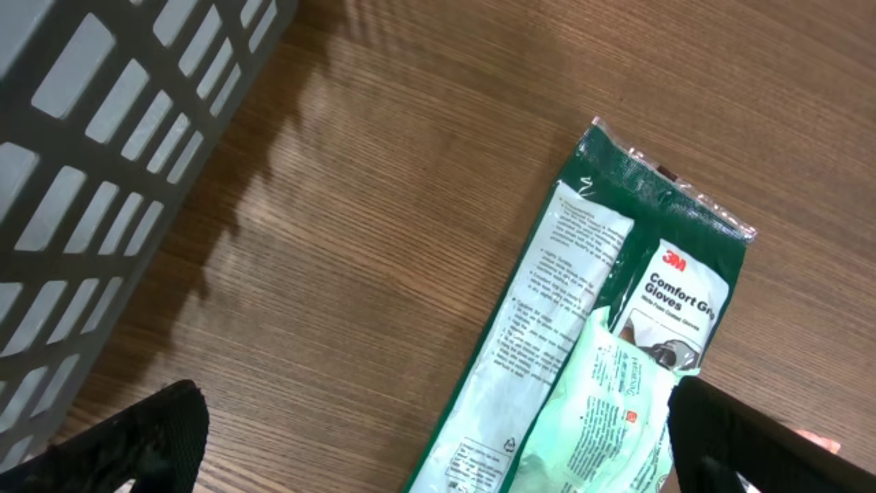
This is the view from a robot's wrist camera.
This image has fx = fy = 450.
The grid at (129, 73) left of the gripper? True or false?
true
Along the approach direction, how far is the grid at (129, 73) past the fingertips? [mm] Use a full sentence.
Along the tool axis, the grid at (129, 73) sits beyond the tool tip by 73 mm.
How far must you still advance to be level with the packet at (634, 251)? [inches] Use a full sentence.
Projected onto the approach axis, the distance from the fingertips to the packet at (634, 251) comes to 6.7 in.
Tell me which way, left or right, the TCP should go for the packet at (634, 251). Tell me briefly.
The packet at (634, 251) is positioned to the gripper's right.
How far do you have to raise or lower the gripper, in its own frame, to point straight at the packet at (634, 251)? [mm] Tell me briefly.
It's 48 mm down in the gripper's frame.
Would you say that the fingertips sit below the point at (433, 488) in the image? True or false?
False.
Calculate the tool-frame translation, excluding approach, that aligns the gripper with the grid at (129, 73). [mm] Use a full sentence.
It's 94 mm left and 61 mm up in the gripper's frame.
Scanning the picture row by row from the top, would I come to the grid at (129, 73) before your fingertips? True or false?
True.
